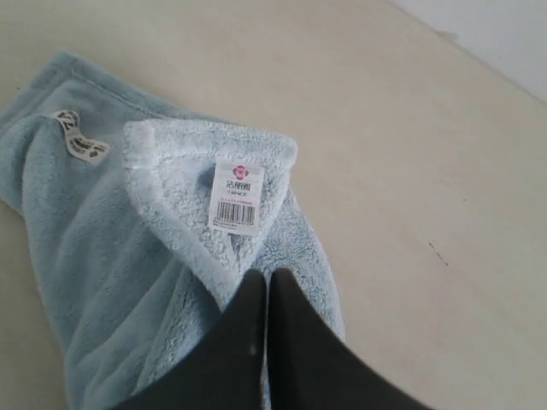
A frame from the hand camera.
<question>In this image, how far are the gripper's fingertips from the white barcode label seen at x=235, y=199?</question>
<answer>Around 5.3 inches, I'd say.</answer>
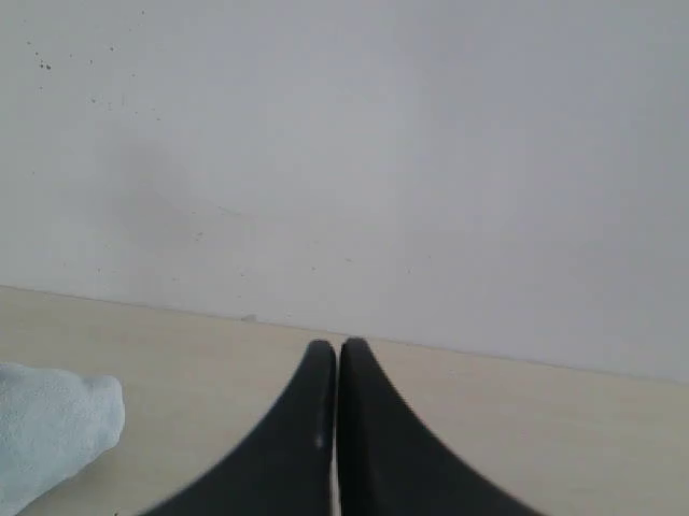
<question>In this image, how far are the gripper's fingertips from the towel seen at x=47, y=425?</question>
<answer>Around 13.3 inches, I'd say.</answer>
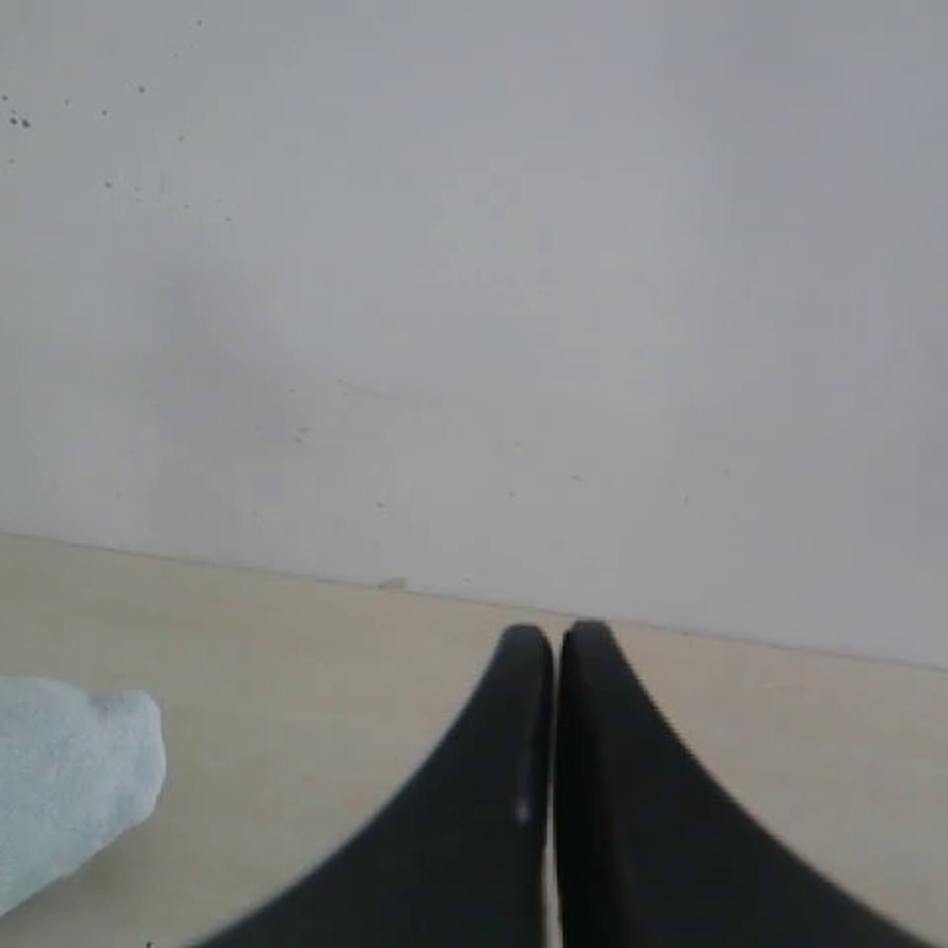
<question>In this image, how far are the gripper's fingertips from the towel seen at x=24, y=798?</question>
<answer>Around 13.3 inches, I'd say.</answer>
